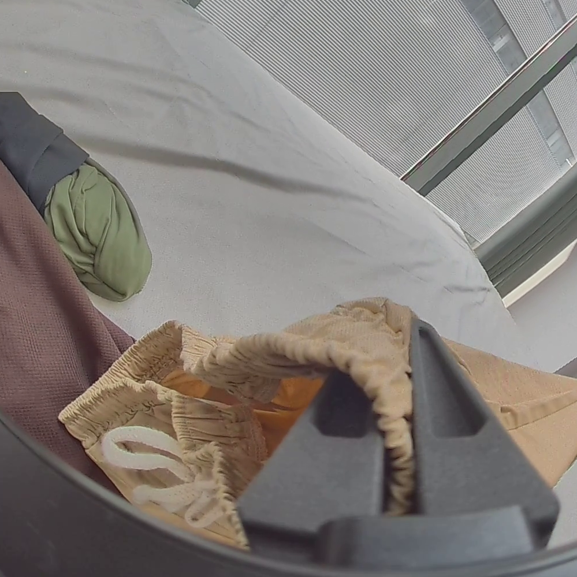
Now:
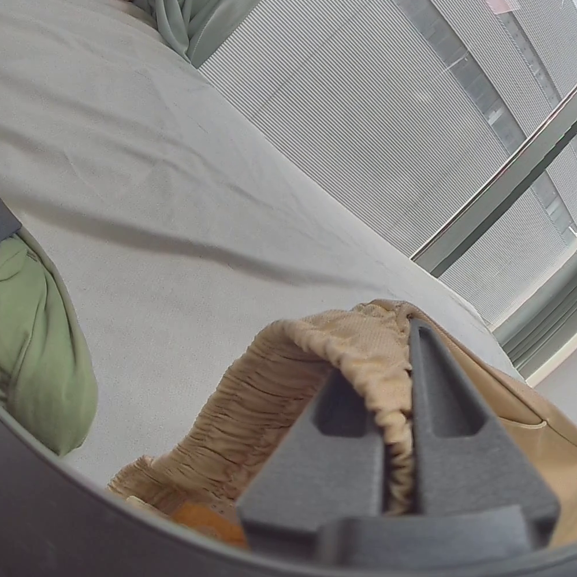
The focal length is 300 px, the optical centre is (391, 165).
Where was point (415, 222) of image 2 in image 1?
[408, 141]
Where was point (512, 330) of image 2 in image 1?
[493, 247]
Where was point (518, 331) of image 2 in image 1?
[499, 249]
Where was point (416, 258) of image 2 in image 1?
[405, 177]
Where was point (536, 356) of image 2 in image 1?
[514, 276]
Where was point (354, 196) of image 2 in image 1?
[349, 117]
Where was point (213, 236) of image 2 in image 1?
[223, 153]
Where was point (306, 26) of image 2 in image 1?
out of view
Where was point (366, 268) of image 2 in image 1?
[355, 180]
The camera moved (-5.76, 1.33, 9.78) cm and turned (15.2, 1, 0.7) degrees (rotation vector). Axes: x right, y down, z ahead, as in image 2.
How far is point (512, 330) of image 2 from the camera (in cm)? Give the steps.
Match in image 1: (493, 247)
Lens distortion: too large to triangulate
Depth by eye ≈ 156.3 cm
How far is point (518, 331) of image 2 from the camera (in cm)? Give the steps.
Match in image 1: (499, 249)
Lens distortion: too large to triangulate
Depth by eye ≈ 156.2 cm
